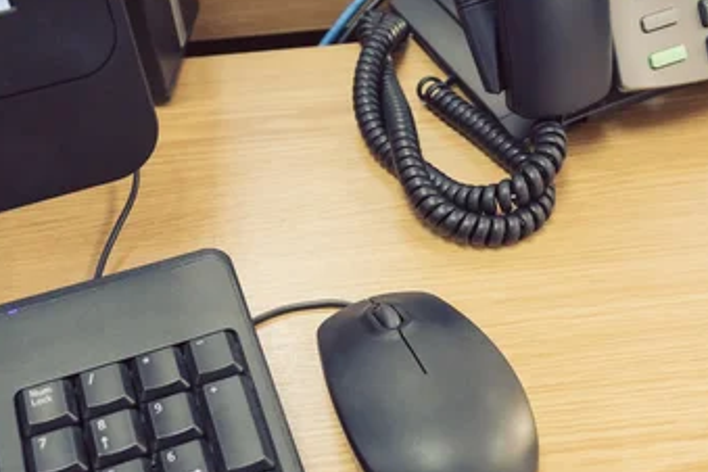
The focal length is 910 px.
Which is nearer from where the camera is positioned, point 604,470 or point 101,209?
point 604,470

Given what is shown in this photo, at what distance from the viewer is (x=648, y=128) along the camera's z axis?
0.50 metres

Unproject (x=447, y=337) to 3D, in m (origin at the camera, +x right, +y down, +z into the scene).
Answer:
(0.04, 0.04, 0.37)

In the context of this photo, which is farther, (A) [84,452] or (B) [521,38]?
(B) [521,38]

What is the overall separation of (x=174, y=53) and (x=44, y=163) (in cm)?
16

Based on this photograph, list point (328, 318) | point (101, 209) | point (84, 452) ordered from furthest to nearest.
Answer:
point (101, 209)
point (328, 318)
point (84, 452)

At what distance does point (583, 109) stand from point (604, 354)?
0.50ft

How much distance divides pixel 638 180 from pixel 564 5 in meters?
0.10

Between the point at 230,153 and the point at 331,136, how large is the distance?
6 cm

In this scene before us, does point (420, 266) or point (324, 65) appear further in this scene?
point (324, 65)

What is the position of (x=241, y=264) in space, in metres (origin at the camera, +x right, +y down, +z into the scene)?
(-0.05, 0.01, 0.45)

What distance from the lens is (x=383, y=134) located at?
492mm

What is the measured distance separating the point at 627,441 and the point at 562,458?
28 millimetres

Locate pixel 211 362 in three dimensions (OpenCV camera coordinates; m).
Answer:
(-0.06, 0.05, 0.36)

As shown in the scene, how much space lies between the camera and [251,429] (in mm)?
340

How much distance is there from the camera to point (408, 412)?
0.34 m

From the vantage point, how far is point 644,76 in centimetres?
48

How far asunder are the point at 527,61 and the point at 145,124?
0.61 ft

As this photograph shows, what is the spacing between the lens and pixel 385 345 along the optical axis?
366 millimetres

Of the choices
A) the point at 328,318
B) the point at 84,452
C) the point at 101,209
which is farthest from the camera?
the point at 101,209

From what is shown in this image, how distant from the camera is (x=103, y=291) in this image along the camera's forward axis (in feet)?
1.29

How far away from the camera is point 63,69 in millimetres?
383

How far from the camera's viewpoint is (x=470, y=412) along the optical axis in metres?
0.34
